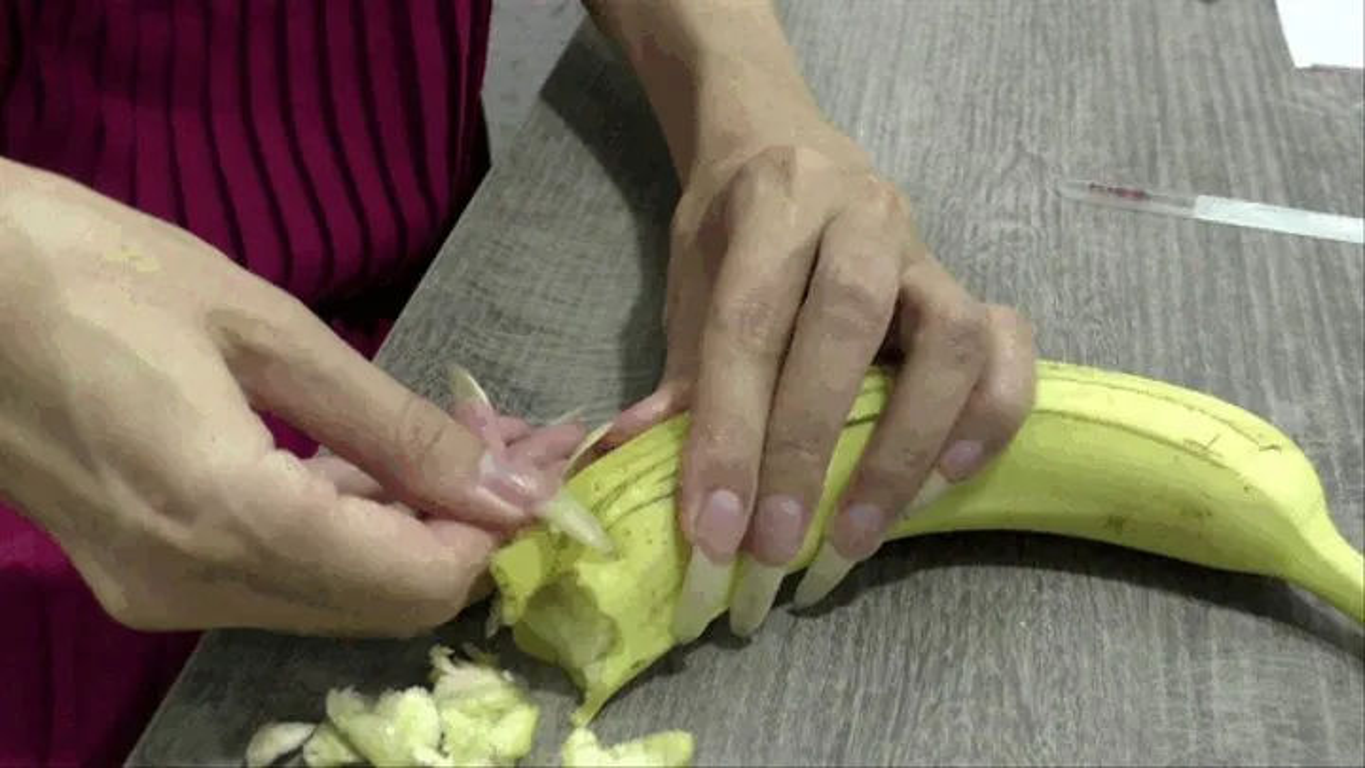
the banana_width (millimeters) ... 35
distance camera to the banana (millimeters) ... 441
